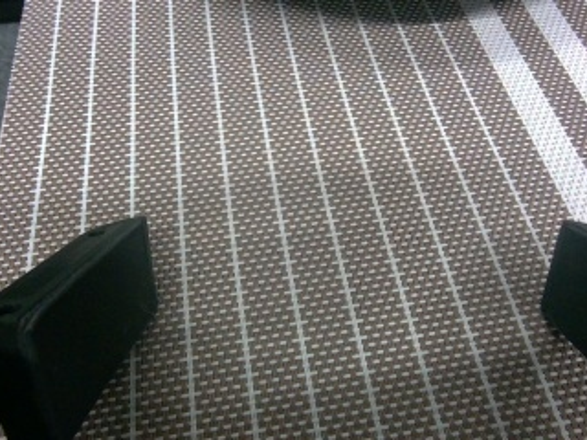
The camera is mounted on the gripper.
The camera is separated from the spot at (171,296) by 0.10m.
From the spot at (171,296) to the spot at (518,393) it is 0.08m.
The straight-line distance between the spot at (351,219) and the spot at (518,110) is 0.06m.
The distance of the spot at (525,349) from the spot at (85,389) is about 0.09m.
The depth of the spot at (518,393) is 0.08m.
